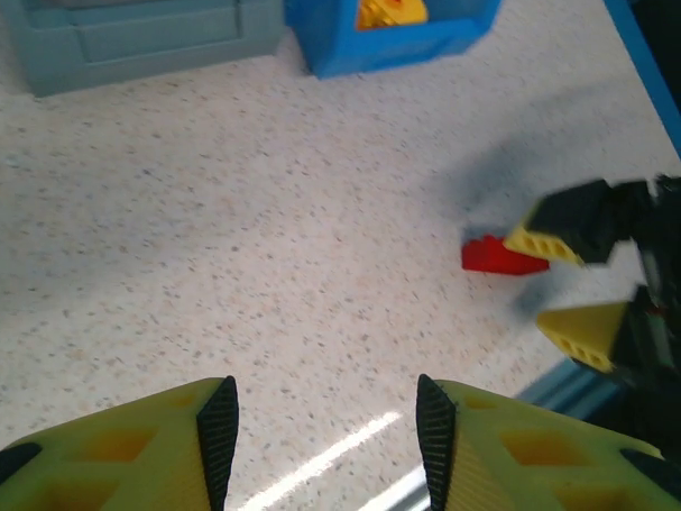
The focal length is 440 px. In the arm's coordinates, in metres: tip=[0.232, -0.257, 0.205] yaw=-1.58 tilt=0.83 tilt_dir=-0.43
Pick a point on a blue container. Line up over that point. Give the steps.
Blue container: at (462, 0)
Where the gripper would land: (198, 374)
Error right in the picture ≈ 0.176 m
Error up in the picture ≈ 0.293 m
Picture right, in the arm's axes = (cos(yaw), sin(yaw)) = (cos(-1.58), sin(-1.58)) = (-0.009, -1.000)
Picture up, in the arm's axes = (-sin(yaw), cos(yaw)) = (1.000, -0.009)
Move = error right × picture right + error up × picture up = 0.176 × (-0.009, -1.000) + 0.293 × (1.000, -0.009) = (0.291, -0.179) m
Target = tip + move = (0.232, -0.257) + (0.291, -0.179) = (0.523, -0.436) m
Length of the move = √(0.291² + (-0.179)²) = 0.342 m
Lined up already (within 0.02 m)? 0.342 ≥ 0.02, so no
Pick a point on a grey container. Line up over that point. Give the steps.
Grey container: at (83, 38)
Where the gripper would land: (198, 374)
Error right in the picture ≈ -0.083 m
Error up in the picture ≈ 0.170 m
Picture right, in the arm's axes = (cos(yaw), sin(yaw)) = (cos(-1.58), sin(-1.58)) = (-0.009, -1.000)
Picture up, in the arm's axes = (-sin(yaw), cos(yaw)) = (1.000, -0.009)
Move = error right × picture right + error up × picture up = -0.083 × (-0.009, -1.000) + 0.170 × (1.000, -0.009) = (0.171, 0.081) m
Target = tip + move = (0.232, -0.257) + (0.171, 0.081) = (0.403, -0.176) m
Length of the move = √(0.171² + 0.081²) = 0.189 m
Lined up already (within 0.02 m)? 0.189 ≥ 0.02, so no
